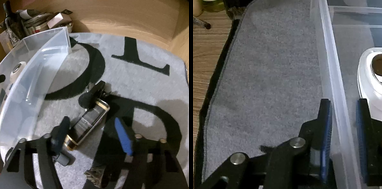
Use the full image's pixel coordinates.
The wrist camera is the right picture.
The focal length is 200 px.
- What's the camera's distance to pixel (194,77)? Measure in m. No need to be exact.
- about 0.21 meters
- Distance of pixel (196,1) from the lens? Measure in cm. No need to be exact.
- about 24 centimeters
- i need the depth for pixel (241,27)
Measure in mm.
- about 207 millimeters
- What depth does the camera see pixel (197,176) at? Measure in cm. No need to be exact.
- about 15 centimeters
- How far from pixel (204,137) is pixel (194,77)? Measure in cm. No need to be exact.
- about 8 centimeters
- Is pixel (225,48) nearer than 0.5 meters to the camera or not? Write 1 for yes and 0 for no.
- 1
